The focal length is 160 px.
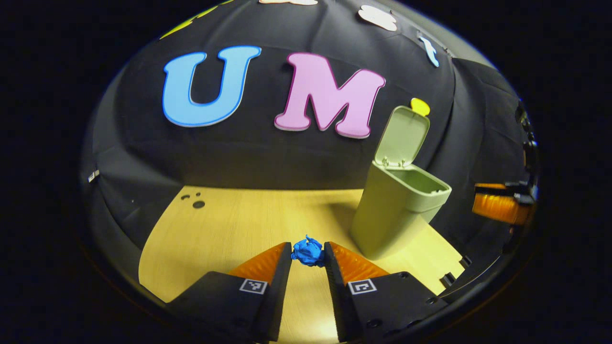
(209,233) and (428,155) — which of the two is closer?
(209,233)

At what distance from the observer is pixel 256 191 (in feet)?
2.04

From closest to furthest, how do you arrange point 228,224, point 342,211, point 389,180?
point 389,180
point 228,224
point 342,211

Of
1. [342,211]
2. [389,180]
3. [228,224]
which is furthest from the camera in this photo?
[342,211]

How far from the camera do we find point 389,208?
11.85 inches

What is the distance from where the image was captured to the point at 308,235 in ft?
1.45

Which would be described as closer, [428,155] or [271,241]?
[271,241]

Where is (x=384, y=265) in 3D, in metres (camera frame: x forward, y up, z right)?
(0.333, -0.297, 0.229)

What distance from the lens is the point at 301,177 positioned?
0.58 metres

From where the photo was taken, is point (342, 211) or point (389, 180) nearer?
point (389, 180)

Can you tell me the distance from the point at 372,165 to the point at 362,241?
25.3 centimetres

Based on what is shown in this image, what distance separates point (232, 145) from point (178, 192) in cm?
38.7

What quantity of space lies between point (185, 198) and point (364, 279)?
0.67 meters

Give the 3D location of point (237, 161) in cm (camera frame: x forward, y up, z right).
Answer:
(48.3, 5.9, -23.3)

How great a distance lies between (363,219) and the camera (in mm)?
407

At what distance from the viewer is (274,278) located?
2.97 inches

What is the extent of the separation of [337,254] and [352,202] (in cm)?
56.6

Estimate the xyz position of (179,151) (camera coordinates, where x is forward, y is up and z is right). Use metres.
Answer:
(0.393, 0.098, -0.442)

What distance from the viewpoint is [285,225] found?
467mm

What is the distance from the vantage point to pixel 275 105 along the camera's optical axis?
0.39 metres

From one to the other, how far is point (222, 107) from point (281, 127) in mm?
193

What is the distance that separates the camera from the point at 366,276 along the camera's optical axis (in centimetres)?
7.2

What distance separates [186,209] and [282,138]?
458mm
